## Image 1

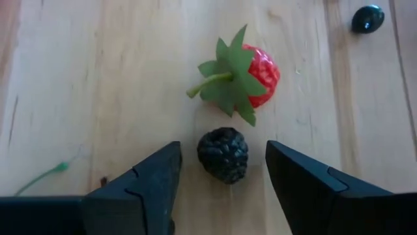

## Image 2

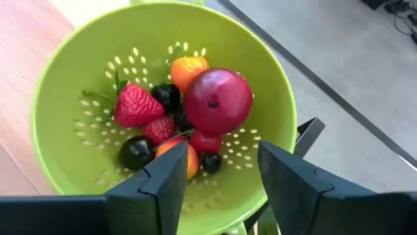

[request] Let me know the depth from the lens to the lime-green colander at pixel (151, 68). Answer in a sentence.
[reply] In this image, the depth of the lime-green colander at pixel (151, 68) is roughly 17.2 centimetres.
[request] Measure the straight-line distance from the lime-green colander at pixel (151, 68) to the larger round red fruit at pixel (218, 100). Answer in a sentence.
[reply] Measured in 3D, the distance from the lime-green colander at pixel (151, 68) to the larger round red fruit at pixel (218, 100) is 7.1 centimetres.
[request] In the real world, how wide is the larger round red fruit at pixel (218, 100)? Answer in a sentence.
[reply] The larger round red fruit at pixel (218, 100) is approximately 4.7 centimetres in width.
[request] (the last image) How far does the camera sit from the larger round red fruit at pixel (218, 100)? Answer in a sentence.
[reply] Measured from the camera, the larger round red fruit at pixel (218, 100) is 13.3 centimetres away.
